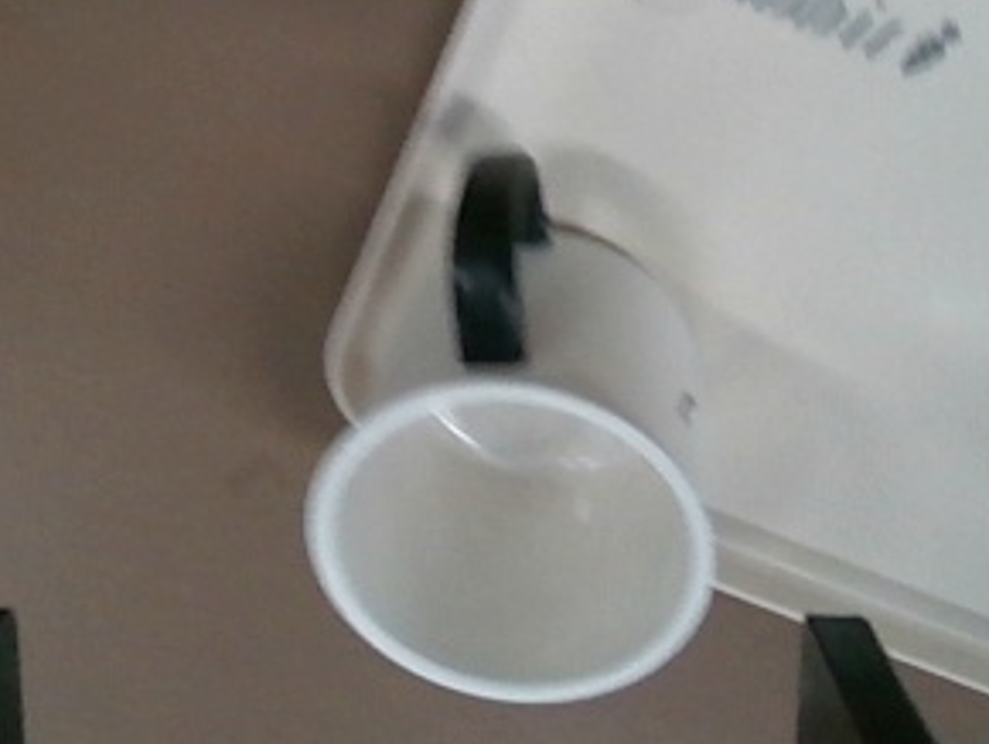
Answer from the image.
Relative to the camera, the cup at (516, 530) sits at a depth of 14.8 in.
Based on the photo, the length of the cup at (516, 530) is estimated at 4.7 in.
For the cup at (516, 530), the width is 3.0 in.
